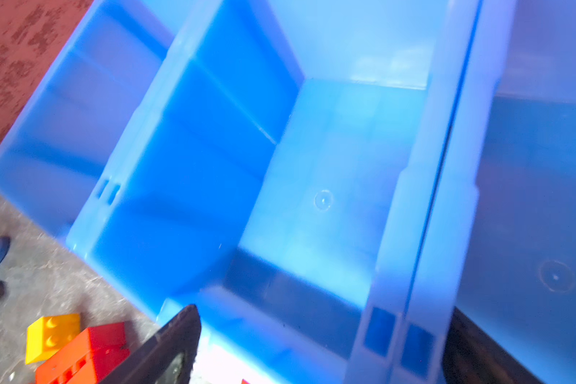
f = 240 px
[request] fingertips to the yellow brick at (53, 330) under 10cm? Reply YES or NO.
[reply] NO
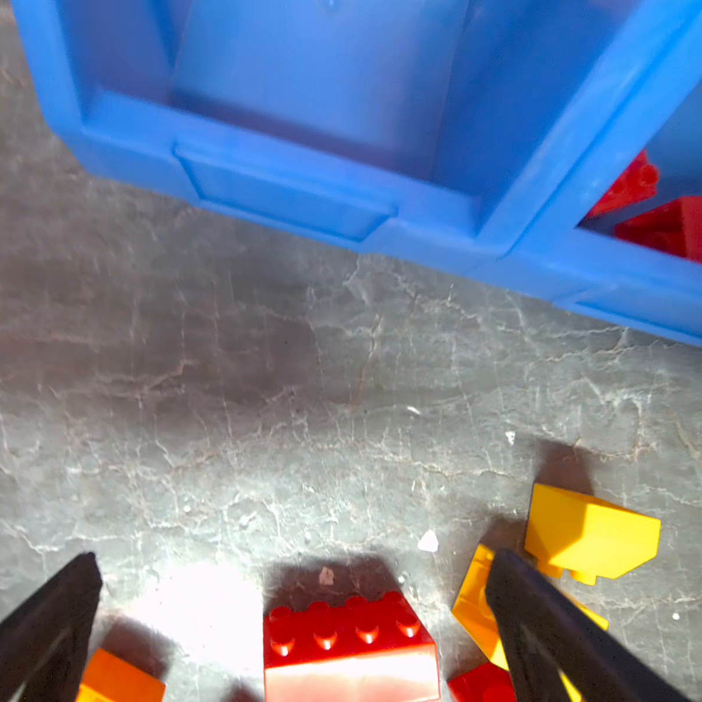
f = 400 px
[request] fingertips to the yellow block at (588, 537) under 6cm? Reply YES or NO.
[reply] NO
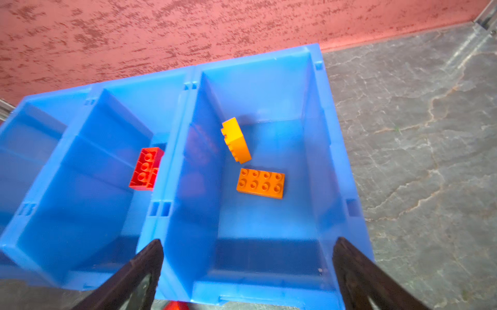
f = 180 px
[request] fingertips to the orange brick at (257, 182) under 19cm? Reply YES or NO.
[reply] YES
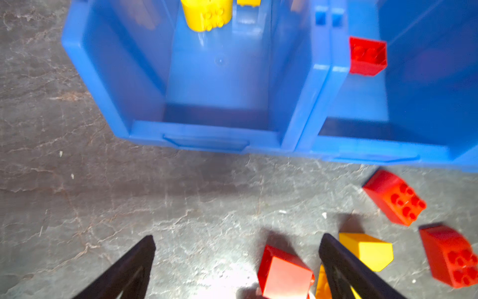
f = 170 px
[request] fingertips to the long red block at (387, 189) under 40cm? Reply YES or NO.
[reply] YES
